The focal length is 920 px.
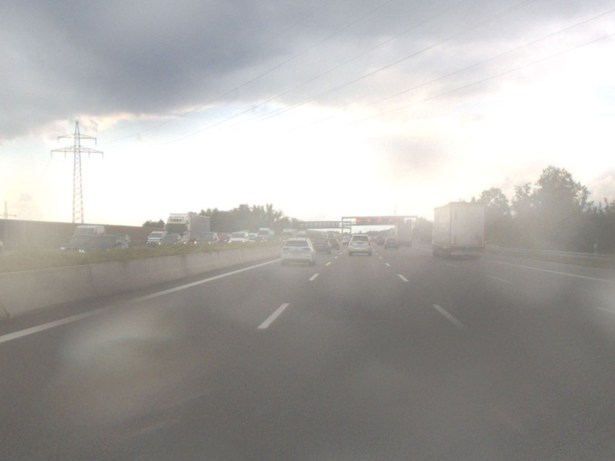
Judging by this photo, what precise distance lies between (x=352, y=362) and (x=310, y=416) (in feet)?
11.4

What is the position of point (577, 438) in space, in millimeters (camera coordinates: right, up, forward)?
(2106, -1553, 7061)

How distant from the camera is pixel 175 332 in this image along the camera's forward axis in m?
15.3

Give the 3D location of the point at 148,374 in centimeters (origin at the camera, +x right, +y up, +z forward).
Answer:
(-178, -155, 1049)

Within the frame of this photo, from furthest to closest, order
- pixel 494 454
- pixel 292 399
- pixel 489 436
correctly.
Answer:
pixel 292 399 → pixel 489 436 → pixel 494 454

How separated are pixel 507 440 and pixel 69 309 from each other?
46.9 feet

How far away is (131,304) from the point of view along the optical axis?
71.2 feet

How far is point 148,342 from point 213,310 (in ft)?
18.9

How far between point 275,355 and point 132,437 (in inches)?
195

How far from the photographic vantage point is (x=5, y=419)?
313 inches

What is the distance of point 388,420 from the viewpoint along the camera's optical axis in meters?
7.86

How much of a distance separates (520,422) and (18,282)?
1291cm

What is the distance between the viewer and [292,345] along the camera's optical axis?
13379mm

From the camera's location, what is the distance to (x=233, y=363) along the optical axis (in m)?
11.4

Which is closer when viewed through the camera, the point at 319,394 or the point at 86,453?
the point at 86,453

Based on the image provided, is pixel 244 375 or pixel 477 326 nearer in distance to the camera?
pixel 244 375

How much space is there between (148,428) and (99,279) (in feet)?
55.2

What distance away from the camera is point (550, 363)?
11371 millimetres

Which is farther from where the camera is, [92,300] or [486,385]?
[92,300]

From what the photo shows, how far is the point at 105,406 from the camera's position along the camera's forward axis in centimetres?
843

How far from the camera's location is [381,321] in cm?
1692

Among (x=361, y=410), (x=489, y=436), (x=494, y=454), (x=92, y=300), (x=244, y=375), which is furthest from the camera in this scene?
(x=92, y=300)

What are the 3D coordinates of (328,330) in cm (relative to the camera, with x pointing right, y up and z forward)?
(35, -161, 1542)
